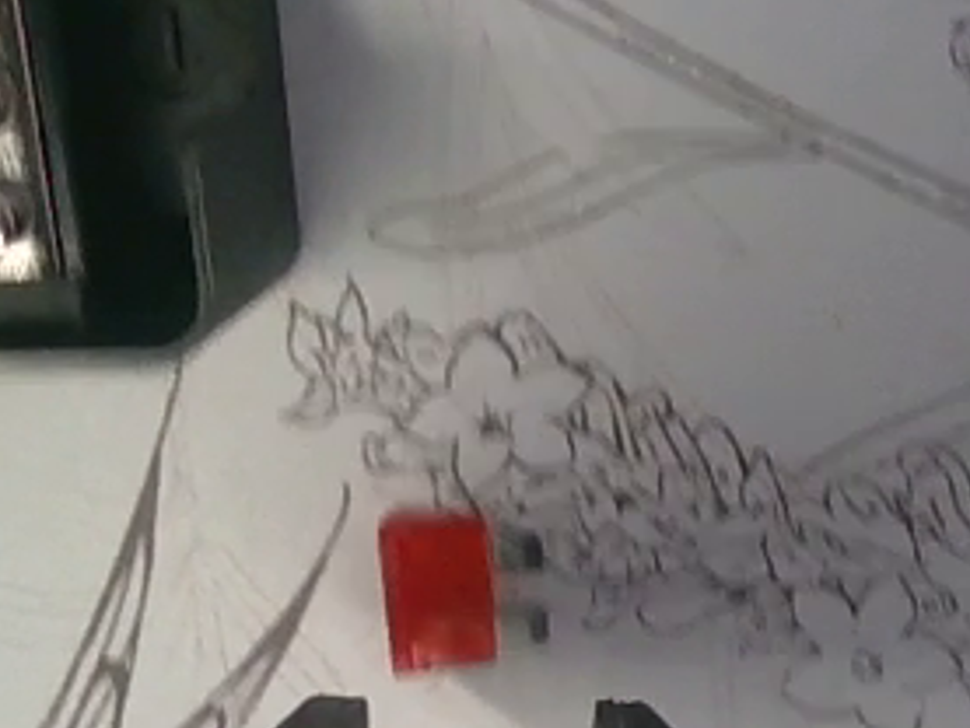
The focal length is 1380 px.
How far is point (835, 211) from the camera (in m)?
0.143
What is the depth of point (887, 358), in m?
0.148
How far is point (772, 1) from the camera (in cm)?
13.6
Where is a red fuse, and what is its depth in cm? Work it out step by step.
Location: (442, 565)
Edge pixels: (456, 513), (472, 663)
Apparent size = sqrt((472 - 456)^2 + (663 - 513)^2) = 151 px
Physical size: about 1.8 cm
Distance = focal length * physical size / apparent size = 1380 * 1.8 / 151 = 16.5 cm
